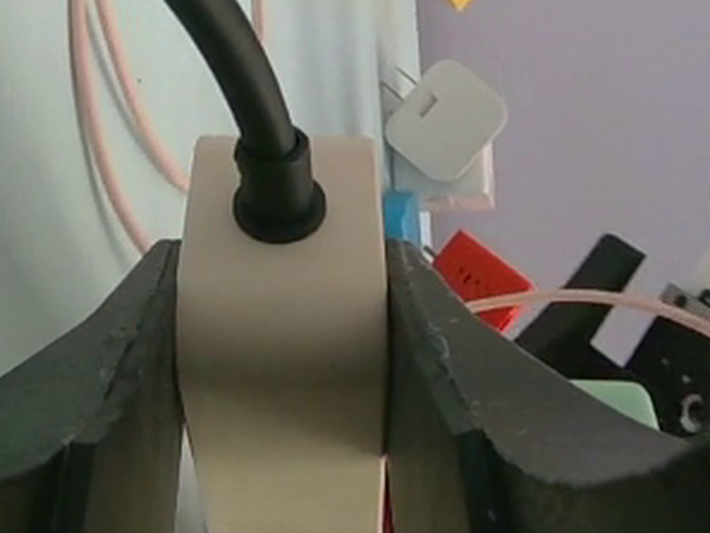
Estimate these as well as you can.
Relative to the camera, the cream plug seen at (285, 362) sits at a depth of 12.1 cm.
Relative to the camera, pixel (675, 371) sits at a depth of 43.5 cm.
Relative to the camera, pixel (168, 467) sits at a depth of 12.2 cm.
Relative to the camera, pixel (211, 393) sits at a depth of 12.5 cm.
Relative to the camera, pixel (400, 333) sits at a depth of 11.7 cm.
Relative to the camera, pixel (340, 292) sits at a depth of 12.2 cm.
